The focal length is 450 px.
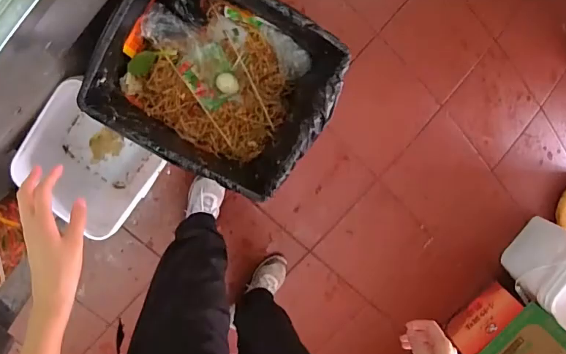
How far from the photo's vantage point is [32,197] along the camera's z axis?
0.400 meters

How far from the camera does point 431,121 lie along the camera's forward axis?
53.90 inches

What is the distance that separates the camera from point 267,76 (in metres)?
0.933

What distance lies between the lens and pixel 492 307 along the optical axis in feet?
4.900

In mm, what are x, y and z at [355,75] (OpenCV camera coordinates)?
(215, -292, 1273)

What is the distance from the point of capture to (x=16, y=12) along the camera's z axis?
362 mm

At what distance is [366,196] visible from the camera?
1.399 meters

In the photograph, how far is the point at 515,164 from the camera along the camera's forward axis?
148.5cm

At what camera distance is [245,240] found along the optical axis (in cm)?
139.6

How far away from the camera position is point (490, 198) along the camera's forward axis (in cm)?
149.8

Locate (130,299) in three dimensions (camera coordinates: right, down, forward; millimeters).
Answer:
(-462, 376, 1291)
